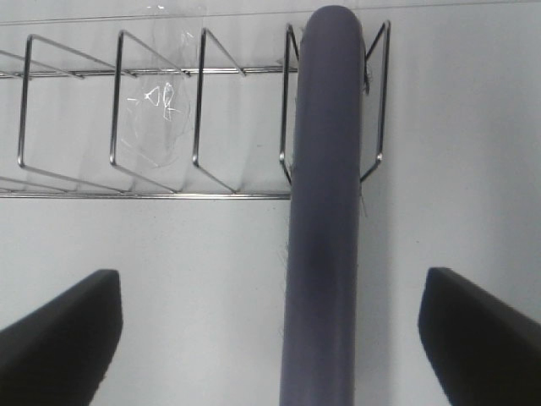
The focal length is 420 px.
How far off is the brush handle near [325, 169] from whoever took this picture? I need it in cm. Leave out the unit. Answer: 16.5
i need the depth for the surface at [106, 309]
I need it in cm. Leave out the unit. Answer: 10.8
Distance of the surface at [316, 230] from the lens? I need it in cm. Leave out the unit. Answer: 16.3
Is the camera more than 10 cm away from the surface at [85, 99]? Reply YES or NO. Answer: YES
